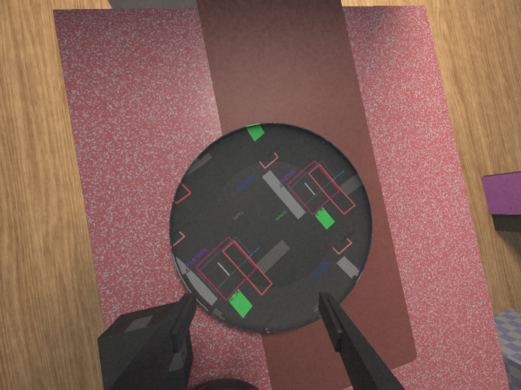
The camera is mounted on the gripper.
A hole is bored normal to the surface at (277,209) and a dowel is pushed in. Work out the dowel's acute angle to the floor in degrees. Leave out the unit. 90
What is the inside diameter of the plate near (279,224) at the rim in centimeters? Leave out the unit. 24.7
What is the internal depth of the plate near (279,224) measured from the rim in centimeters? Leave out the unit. 1.9
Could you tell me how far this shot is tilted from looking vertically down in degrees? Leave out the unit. 10
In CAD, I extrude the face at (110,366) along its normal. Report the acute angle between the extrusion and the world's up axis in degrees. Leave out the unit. 0
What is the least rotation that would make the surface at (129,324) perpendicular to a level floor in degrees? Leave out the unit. 0
